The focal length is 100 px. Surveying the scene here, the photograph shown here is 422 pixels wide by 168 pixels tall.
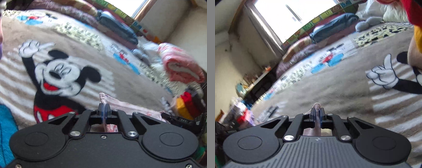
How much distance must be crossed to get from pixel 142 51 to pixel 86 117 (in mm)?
1183

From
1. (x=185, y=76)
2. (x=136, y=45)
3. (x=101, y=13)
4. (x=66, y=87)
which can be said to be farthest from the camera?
(x=136, y=45)

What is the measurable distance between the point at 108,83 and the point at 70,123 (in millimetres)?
195

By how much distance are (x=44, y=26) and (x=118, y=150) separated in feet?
1.623

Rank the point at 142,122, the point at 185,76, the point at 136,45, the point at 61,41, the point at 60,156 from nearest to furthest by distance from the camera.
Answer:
the point at 60,156 → the point at 142,122 → the point at 61,41 → the point at 185,76 → the point at 136,45

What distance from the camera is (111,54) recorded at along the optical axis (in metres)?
0.473

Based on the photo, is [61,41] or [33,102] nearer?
[33,102]

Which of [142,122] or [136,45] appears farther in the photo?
[136,45]

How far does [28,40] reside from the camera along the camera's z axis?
0.198m

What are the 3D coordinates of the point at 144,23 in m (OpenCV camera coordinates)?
(0.688, -1.004, 1.286)

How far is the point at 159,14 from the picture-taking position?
45.65 inches

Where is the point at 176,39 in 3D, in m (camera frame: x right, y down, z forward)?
(1.389, -0.830, 1.291)

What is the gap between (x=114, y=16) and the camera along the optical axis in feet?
3.569

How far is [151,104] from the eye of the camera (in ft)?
1.081

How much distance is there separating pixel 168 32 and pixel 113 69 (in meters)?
1.895

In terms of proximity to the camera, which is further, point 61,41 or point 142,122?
point 61,41

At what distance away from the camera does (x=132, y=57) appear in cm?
77.8

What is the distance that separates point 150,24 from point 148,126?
178.8 cm

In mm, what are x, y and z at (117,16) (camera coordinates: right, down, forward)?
(201, -961, 1130)

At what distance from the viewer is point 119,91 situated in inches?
10.37

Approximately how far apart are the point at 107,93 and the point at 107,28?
0.899m

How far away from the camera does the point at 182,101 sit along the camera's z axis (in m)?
0.402

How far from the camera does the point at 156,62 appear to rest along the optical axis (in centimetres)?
101.6
